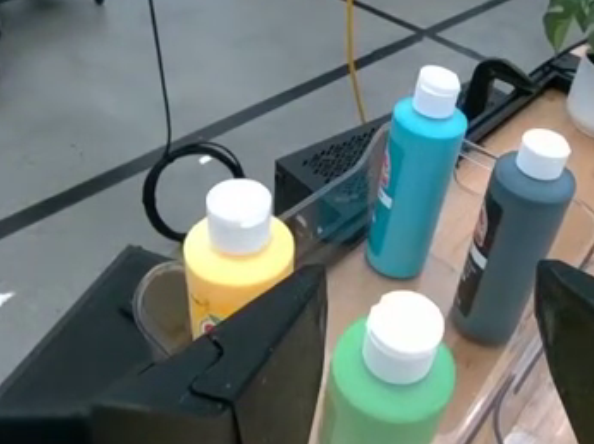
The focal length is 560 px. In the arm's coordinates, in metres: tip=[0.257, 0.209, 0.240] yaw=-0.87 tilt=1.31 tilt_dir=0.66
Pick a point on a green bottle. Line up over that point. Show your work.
Green bottle: at (395, 374)
Going straight down, the gripper lands: below the image
Error right in the image ≈ 0.010 m
Error up in the image ≈ 0.043 m
Image right, in the arm's axes = (cos(yaw), sin(yaw)) = (cos(-0.87), sin(-0.87)) = (0.645, -0.764)
Image up, in the arm's axes = (-sin(yaw), cos(yaw)) = (0.764, 0.645)
Move = error right * image right + error up * image up = 0.010 * (0.645, -0.764) + 0.043 * (0.764, 0.645) = (0.039, 0.020) m
Goal = tip + move = (0.257, 0.209) + (0.039, 0.020) = (0.296, 0.229) m
Length of the move = sqrt(0.039^2 + 0.020^2) = 0.044 m
Lined up before moving (within 0.02 m)? 0.044 >= 0.02, so no
